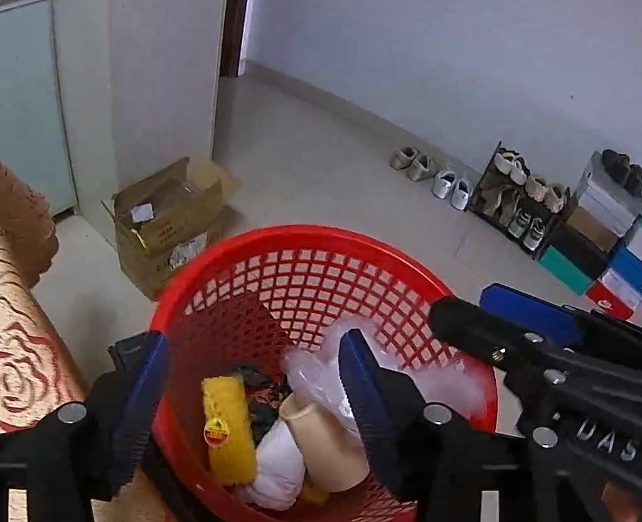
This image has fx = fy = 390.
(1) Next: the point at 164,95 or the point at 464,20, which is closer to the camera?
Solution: point at 164,95
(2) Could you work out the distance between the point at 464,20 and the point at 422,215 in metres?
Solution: 0.89
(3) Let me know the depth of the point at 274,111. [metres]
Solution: 1.83
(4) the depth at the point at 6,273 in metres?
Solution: 0.17
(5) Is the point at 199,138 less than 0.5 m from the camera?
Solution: No.
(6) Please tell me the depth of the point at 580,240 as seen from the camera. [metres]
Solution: 1.36
